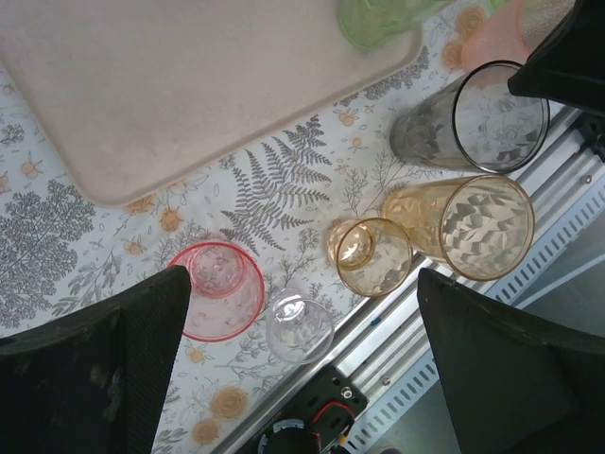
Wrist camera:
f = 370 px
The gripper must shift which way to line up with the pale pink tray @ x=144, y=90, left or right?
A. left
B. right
A
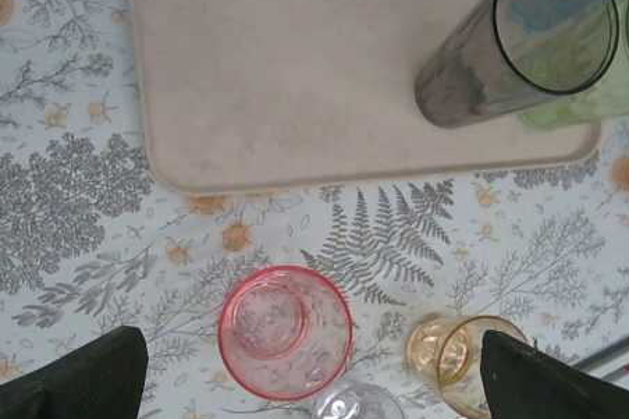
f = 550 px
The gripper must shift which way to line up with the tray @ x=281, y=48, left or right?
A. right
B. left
B
